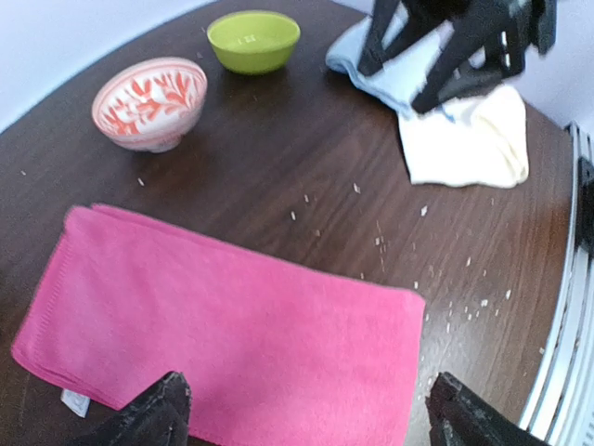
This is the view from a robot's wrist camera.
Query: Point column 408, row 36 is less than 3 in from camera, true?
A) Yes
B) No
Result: B
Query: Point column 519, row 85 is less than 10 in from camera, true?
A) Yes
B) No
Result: B
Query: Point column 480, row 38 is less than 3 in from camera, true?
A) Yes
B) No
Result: B
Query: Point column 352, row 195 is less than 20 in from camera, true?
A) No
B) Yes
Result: B
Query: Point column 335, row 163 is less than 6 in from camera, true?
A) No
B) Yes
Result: A
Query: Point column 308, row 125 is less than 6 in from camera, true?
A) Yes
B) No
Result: B
